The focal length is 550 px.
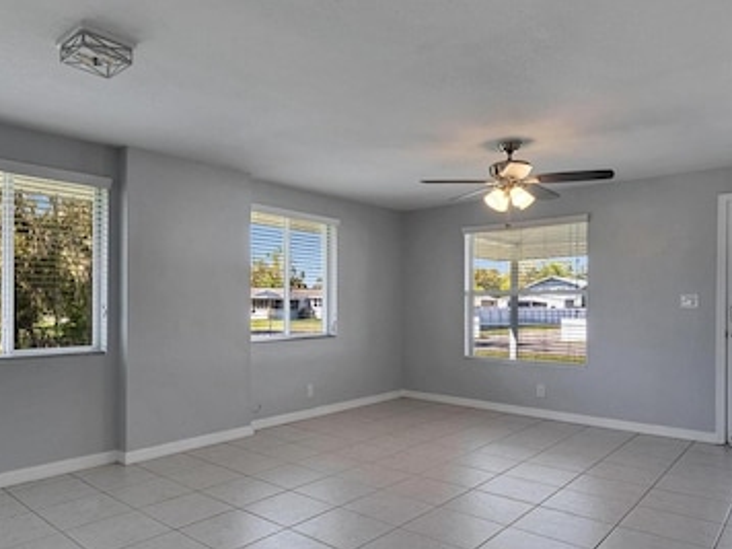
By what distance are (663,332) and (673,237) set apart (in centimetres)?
89

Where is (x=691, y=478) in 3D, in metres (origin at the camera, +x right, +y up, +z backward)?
(2.30, -1.47, -4.15)

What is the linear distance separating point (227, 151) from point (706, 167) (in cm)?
420

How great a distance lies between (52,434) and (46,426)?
81 millimetres

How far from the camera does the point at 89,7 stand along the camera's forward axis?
222 cm

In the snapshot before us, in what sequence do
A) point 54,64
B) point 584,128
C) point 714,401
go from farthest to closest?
point 714,401, point 584,128, point 54,64

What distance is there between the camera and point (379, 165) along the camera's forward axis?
497 centimetres

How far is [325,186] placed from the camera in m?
5.80

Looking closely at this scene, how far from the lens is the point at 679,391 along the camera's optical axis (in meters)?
5.38

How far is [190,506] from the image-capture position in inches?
128

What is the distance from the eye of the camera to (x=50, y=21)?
231 centimetres

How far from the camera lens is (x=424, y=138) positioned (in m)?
4.19

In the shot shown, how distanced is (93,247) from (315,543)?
2.79 metres

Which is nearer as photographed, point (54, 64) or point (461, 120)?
point (54, 64)

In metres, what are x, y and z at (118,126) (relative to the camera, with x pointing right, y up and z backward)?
(-1.73, 1.02, -3.70)

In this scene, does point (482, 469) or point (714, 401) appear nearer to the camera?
point (482, 469)

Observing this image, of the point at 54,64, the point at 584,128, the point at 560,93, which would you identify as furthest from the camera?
the point at 584,128

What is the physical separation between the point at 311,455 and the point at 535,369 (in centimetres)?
290

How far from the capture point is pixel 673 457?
4.70 m

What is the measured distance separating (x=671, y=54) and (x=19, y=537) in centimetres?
412

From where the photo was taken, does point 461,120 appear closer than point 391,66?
No

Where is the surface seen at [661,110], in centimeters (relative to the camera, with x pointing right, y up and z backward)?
(179, 101, -368)

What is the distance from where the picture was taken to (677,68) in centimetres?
305
